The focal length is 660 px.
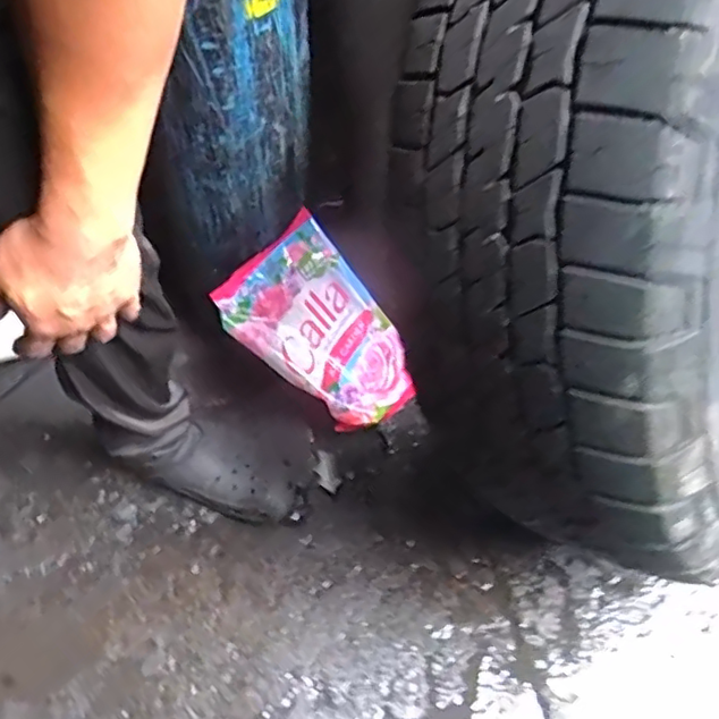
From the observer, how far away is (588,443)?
1.512ft

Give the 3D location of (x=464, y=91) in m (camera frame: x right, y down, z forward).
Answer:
(0.072, -0.183, 0.452)

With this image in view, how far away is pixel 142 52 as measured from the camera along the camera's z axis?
345 millimetres

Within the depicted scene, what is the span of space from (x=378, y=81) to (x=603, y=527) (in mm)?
498

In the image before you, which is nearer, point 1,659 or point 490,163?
point 490,163

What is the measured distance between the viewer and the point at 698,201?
0.390 m

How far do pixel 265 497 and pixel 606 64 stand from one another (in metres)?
0.671

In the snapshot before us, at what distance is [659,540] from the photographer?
50.5 cm

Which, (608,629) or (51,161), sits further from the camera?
(608,629)

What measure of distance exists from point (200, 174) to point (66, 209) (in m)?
0.392

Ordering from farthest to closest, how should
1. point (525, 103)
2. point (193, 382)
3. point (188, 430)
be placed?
1. point (193, 382)
2. point (188, 430)
3. point (525, 103)

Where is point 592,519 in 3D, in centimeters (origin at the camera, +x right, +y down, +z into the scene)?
(18.6, 12.8, 52.8)

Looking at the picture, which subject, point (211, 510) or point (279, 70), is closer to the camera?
point (279, 70)

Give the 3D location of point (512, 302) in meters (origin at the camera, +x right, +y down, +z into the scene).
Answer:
(0.105, -0.039, 0.454)

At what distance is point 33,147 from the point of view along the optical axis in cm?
42.2

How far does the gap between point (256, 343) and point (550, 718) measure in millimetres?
578

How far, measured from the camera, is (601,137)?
0.402 metres

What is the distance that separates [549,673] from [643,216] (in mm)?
624

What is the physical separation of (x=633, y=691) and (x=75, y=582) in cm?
70.1

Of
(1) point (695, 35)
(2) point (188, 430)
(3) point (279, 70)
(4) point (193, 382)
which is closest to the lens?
(1) point (695, 35)

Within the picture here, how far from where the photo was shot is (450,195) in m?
0.469

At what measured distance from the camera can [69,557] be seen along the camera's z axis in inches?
34.13

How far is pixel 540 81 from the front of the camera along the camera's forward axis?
0.409m
